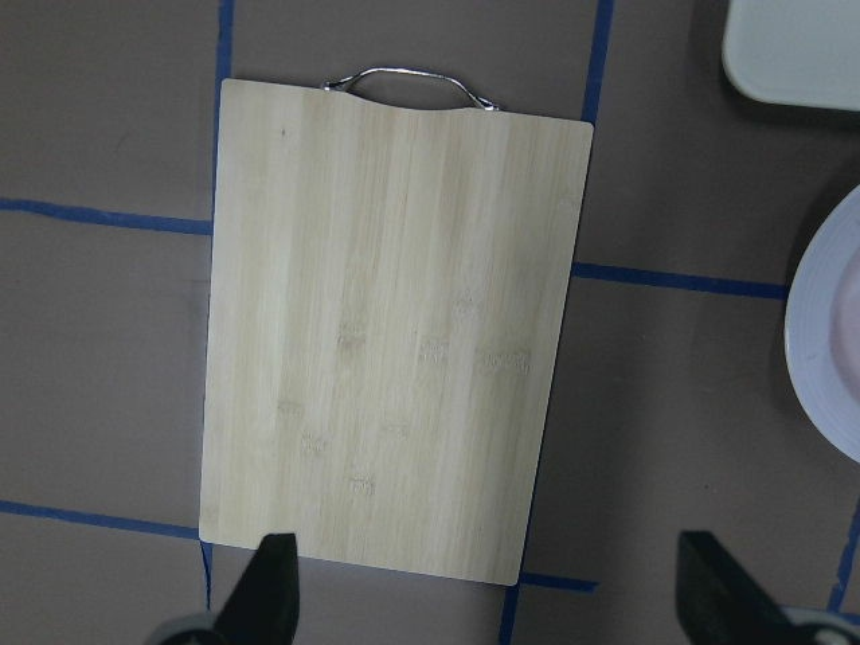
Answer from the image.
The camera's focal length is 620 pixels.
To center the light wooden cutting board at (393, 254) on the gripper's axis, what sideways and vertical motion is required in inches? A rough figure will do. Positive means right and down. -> -2, -3
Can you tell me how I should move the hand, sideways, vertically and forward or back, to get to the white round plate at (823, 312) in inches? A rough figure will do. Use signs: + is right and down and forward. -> 9, -2, 10
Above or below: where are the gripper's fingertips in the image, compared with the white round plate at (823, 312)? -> below
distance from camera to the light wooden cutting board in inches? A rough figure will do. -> 17
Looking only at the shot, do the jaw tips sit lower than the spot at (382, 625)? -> no
